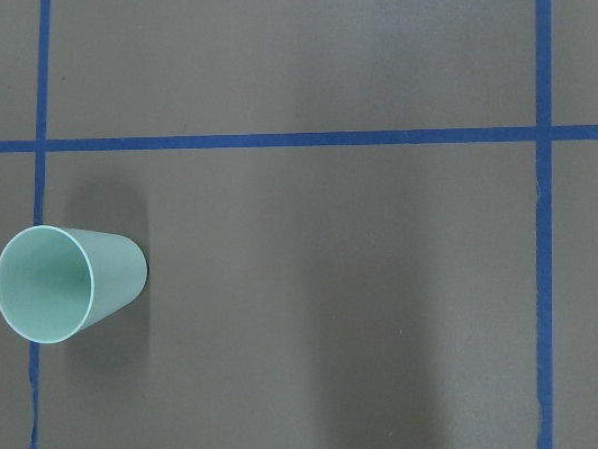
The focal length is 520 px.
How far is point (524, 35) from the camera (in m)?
0.366
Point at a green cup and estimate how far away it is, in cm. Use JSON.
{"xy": [64, 278], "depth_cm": 40.9}
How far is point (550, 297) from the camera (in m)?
0.358
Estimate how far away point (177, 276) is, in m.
0.415
